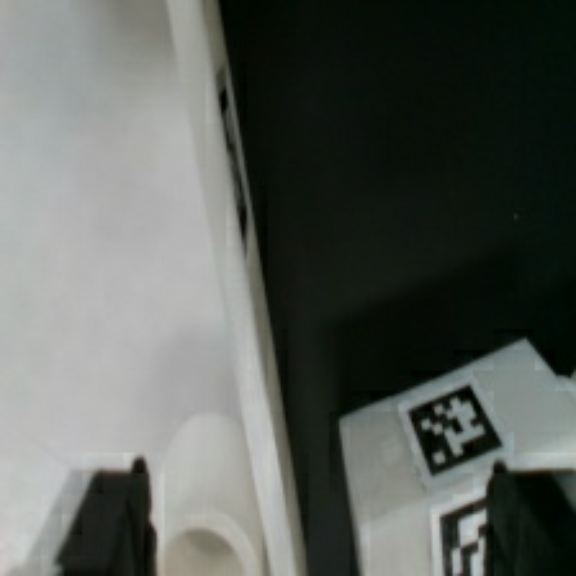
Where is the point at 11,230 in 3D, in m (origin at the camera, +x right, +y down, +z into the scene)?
(-0.080, -0.009, 0.116)

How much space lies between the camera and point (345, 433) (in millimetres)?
129

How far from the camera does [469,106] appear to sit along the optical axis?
4.70 inches

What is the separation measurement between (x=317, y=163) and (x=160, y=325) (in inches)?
2.16

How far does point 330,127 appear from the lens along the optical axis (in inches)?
4.63

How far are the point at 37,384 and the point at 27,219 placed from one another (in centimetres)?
2.9

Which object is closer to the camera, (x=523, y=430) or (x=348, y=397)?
(x=523, y=430)

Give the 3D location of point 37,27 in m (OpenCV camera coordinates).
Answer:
(-0.067, -0.038, 0.107)

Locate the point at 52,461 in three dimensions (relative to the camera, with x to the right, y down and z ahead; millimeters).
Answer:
(-76, 32, 130)

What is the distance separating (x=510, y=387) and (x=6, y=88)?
150 millimetres

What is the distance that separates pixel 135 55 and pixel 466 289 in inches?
4.18

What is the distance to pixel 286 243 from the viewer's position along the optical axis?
0.404 ft

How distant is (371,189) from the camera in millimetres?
122

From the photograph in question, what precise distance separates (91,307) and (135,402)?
2.1 cm

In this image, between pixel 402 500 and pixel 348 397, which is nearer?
pixel 402 500

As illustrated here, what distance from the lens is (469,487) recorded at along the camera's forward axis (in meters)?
0.105

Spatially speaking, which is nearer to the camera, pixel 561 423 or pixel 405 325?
pixel 561 423

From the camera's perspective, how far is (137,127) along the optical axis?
11.3 cm

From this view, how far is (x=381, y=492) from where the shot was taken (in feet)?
0.366

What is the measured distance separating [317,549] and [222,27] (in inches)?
4.04

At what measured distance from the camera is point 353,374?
0.133 m
